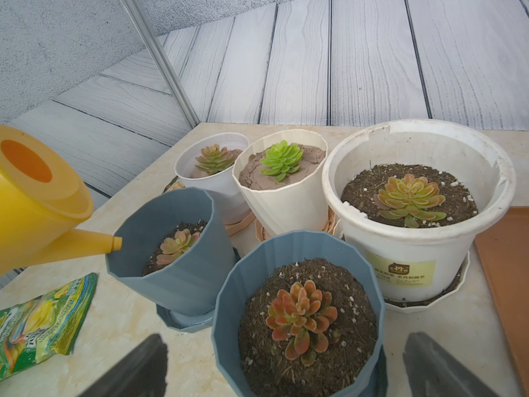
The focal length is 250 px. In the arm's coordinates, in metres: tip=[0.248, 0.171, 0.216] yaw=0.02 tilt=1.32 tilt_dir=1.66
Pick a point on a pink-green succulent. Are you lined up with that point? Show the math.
Pink-green succulent: at (176, 246)
Going straight down, the gripper lands: below the picture
Offset right in the picture ≈ -0.182 m
Offset up in the picture ≈ 0.160 m
Picture right, in the arm's axes = (cos(yaw), sin(yaw)) = (cos(0.02), sin(0.02)) = (1.000, 0.020)
Picture up, in the arm's axes = (-sin(yaw), cos(yaw)) = (-0.020, 1.000)
Move = offset right × picture right + offset up × picture up = -0.182 × (1.000, 0.020) + 0.160 × (-0.020, 1.000) = (-0.185, 0.156) m
Goal = tip + move = (0.248, 0.171) + (-0.185, 0.156) = (0.063, 0.327) m
Distance to move = √((-0.185)² + 0.156²) = 0.242 m
Lined up (within 0.02 m)? 0.242 ≥ 0.02, so no
